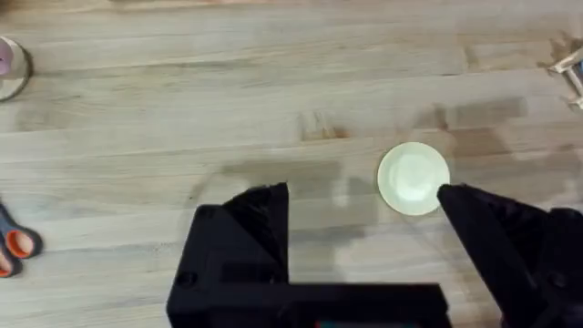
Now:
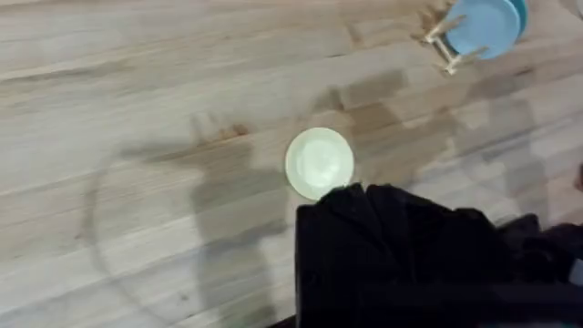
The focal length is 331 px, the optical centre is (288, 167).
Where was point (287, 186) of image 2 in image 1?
[376, 193]
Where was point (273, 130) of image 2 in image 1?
[371, 138]
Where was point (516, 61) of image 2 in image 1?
out of view
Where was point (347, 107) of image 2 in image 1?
[451, 128]
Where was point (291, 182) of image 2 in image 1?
[380, 191]
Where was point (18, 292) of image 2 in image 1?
[137, 233]
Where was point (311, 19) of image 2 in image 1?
[428, 38]
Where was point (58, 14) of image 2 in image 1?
[210, 16]
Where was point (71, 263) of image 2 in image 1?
[178, 220]
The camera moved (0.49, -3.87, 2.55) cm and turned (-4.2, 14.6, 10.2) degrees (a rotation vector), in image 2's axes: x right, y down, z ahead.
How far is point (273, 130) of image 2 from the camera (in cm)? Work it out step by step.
In image 1: (371, 138)
Lens distortion: small
Corrected for the turn = (371, 138) rotated by (4.2, -14.6, -10.2) degrees = (277, 108)
Disparity in y = 108 − 130 = -22 px
Pixels from centre = 108 − 167 = -59 px
Depth = (focal length × move down − pixels from centre × move ahead) ÷ disparity = (331 × (-3.87) − (-59) × 2.55) ÷ (-22) = (-1280.97 − (-150.45)) ÷ (-22) = -1130.52 ÷ (-22) = 51.4 cm
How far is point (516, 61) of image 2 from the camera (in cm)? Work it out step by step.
In image 1: out of view, so can't triangulate
Depth by eye ≈ 65.7 cm
